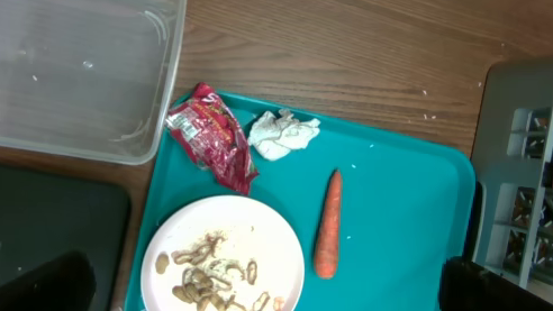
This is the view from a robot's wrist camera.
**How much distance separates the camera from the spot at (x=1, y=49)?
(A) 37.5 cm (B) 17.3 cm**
A

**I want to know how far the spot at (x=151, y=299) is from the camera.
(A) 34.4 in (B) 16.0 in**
B

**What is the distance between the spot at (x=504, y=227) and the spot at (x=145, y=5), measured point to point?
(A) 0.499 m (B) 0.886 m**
A

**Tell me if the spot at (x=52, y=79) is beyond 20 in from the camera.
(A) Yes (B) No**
B

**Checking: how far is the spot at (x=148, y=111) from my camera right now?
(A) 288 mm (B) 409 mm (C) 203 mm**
B

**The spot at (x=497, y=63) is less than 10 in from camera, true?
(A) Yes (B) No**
B

